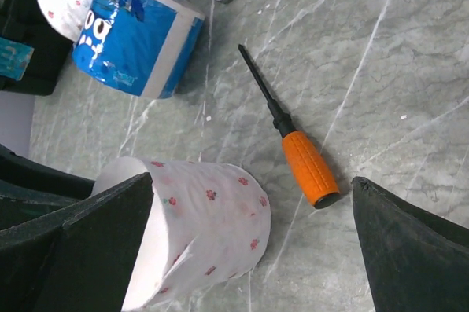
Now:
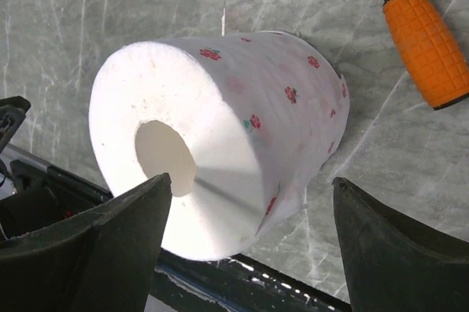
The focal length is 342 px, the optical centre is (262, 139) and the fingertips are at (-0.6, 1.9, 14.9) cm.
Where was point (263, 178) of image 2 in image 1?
[169, 236]
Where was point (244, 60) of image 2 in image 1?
[180, 170]
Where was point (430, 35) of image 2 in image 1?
[303, 157]
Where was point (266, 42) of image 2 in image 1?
[207, 166]
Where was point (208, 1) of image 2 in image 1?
[191, 147]
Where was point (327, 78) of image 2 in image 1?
[252, 192]
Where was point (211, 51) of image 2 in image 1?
[159, 163]
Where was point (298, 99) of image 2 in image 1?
[217, 198]
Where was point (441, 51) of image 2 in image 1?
[310, 167]
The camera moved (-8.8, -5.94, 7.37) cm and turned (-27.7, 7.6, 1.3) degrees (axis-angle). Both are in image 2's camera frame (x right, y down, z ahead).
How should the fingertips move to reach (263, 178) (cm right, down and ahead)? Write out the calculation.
In image 1: (169, 236)
Lens distortion: small
With the camera's turn undone = (169, 236) rotated by (27.7, -7.6, -1.3) degrees = (120, 70)
Disparity in x = 120 − 263 = -143 px
Pixels from centre = 120 − 262 = -142 px
Depth = (focal length × move right − pixels from centre × move ahead) / disparity = (342 × (-8.8) − (-142) × 7.37) / (-143) = (-3009.6 − (-1046.54)) / (-143) = -1963.06 / (-143) = 13.7 cm
Right of the camera = (x − centre x) × depth / focal length = (263 − 262) × 13.7 / 342 = 0.0 cm
Down from the camera = (y − centre y) × depth / focal length = (178 − 139) × 13.7 / 342 = 1.6 cm
Offset = (right, down, depth) − fingertips = (0.0, 1.6, 13.7) − (-0.6, 1.9, 14.9) = (0.6, -0.3, -1.2) cm
Would closing now pinch that exact spot? maybe
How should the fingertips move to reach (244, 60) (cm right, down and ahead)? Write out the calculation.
In image 1: (180, 170)
Lens distortion: small
With the camera's turn undone = (180, 170) rotated by (27.7, -7.6, -1.3) degrees = (119, -3)
Disparity in x = 119 − 244 = -125 px
Pixels from centre = 119 − 262 = -143 px
Depth = (focal length × move right − pixels from centre × move ahead) / disparity = (342 × (-8.8) − (-143) × 7.37) / (-125) = (-3009.6 − (-1053.91)) / (-125) = -1955.69 / (-125) = 15.6 cm
Right of the camera = (x − centre x) × depth / focal length = (244 − 262) × 15.6 / 342 = -0.8 cm
Down from the camera = (y − centre y) × depth / focal length = (60 − 139) × 15.6 / 342 = -3.6 cm
Offset = (right, down, depth) − fingertips = (-0.8, -3.6, 15.6) − (-0.6, 1.9, 14.9) = (-0.2, -5.5, 0.7) cm
Would closing now pinch that exact spot? no
